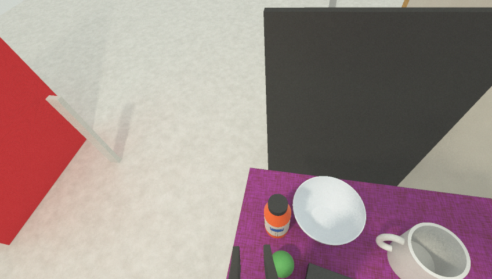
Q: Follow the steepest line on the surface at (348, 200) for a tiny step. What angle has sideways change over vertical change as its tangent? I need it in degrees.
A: 33
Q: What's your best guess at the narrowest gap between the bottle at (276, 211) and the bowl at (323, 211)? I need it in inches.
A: 0.3
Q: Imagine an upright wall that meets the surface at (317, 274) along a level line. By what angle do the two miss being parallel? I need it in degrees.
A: 90
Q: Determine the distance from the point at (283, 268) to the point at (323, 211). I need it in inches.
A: 5.3
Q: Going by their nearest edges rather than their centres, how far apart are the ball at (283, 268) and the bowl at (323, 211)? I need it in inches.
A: 1.7
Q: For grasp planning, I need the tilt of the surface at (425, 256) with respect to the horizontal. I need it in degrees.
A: 0
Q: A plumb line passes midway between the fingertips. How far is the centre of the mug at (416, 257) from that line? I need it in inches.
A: 9.7
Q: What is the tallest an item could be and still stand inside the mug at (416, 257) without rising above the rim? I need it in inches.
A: 3.0
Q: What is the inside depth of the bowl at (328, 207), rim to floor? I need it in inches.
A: 2.0
